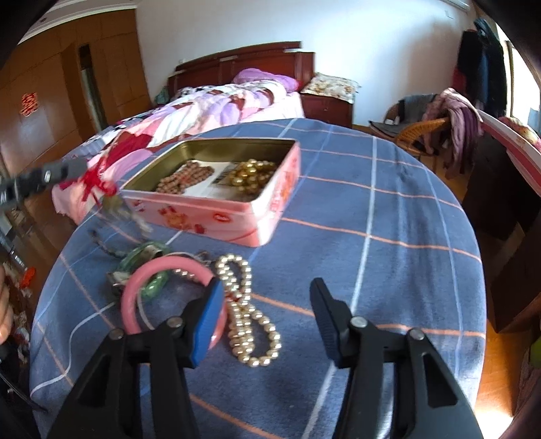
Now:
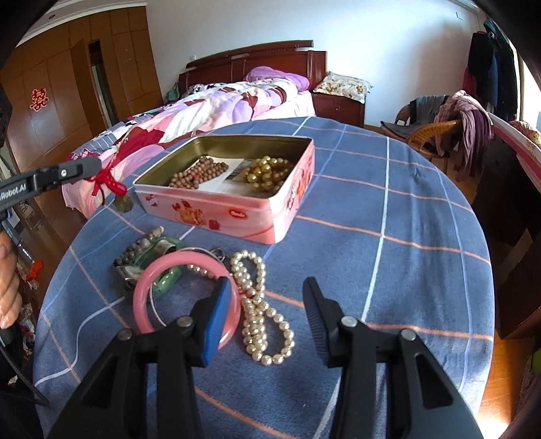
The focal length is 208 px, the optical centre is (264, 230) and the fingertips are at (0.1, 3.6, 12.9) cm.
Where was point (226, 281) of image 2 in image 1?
[218, 282]
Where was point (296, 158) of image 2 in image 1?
[279, 161]
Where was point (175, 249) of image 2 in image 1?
[161, 254]
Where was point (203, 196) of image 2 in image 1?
[188, 201]
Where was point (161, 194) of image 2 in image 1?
[148, 200]
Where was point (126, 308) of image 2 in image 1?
[116, 313]
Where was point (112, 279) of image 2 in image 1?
[102, 285]
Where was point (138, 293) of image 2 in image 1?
[126, 299]
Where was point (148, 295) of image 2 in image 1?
[136, 301]
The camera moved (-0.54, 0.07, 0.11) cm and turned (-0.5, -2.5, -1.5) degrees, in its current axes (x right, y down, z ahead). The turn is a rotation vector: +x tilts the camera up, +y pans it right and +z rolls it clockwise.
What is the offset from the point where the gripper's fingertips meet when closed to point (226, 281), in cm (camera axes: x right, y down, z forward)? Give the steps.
In image 1: (218, 282)
Lens distortion: small
Corrected for the turn = (218, 282) rotated by (0.5, 2.5, 1.5) degrees = (226, 279)
Parallax in y = 279 − 281 = -2 px, too small to triangulate
Estimated depth ≈ 10.6 cm
Right of the camera = (x − centre x) × depth / focal length = (226 − 264) × 10.6 / 208 = -1.9 cm
Down from the camera = (y − centre y) × depth / focal length = (281 − 230) × 10.6 / 208 = 2.6 cm
Offset = (right, down, depth) − fingertips = (-1.9, 2.6, 10.6) − (0.1, 3.6, 12.9) = (-2.0, -1.0, -2.3) cm
If I closed now, would that point be between the fingertips? maybe
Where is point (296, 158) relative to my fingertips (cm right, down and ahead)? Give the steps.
In image 1: (279, 161)
Lens distortion: small
Corrected for the turn = (279, 161) rotated by (0.5, 2.5, 1.5) degrees = (290, 159)
Parallax in x = 290 − 296 = -6 px, too small to triangulate
Estimated depth ≈ 27.2 cm
Right of the camera ≈ 4.4 cm
Down from the camera ≈ -9.9 cm
Offset = (right, down, depth) − fingertips = (4.4, -9.9, 27.2) − (0.1, 3.6, 12.9) = (4.3, -13.5, 14.3) cm
If I closed now, would that point be between the fingertips? no
